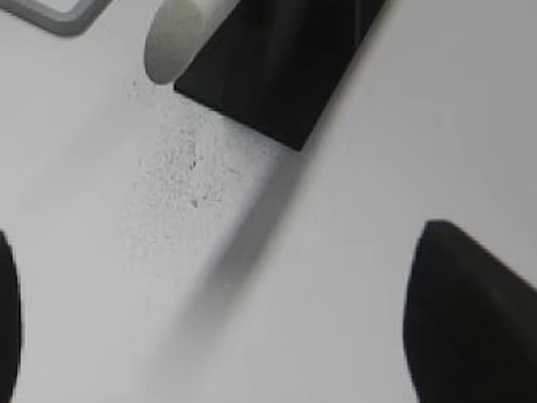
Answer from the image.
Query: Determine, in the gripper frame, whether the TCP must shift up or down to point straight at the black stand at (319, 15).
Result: down
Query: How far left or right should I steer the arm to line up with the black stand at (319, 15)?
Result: right 6.2 centimetres
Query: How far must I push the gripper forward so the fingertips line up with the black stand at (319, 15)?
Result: 32.1 centimetres
